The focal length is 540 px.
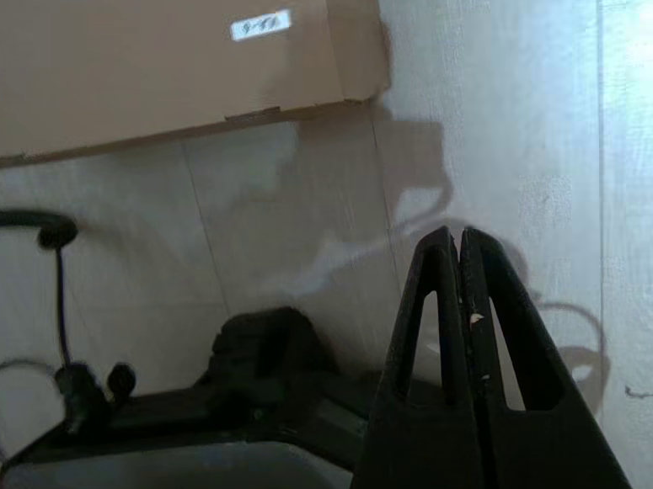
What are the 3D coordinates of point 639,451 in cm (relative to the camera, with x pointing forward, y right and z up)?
(57.7, 36.7, -24.4)

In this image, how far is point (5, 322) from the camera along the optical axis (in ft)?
2.499

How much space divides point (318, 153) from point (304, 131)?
0.083 ft

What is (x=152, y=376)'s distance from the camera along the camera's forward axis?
721 millimetres

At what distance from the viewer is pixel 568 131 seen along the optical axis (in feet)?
1.570

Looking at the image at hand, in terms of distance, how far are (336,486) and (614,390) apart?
37.5 centimetres

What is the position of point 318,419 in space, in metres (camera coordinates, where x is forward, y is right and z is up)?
(0.374, -0.005, -0.121)

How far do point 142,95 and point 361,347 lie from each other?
346 mm

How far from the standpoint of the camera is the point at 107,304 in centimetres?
69.7

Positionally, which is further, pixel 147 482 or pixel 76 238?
pixel 76 238

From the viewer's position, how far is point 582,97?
46.6 cm

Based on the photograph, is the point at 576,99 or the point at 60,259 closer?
the point at 576,99

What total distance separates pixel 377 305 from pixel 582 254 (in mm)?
223

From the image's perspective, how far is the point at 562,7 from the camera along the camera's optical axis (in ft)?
1.472

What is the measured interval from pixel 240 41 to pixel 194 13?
3.7cm

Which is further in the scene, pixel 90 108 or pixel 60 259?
pixel 60 259

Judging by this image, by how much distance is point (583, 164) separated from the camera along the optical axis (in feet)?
1.589

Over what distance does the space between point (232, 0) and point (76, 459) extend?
34.2cm

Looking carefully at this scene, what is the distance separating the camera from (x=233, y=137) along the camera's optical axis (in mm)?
580

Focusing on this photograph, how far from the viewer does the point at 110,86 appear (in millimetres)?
421

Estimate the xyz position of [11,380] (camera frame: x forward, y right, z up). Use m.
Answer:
(0.802, -0.422, -0.187)
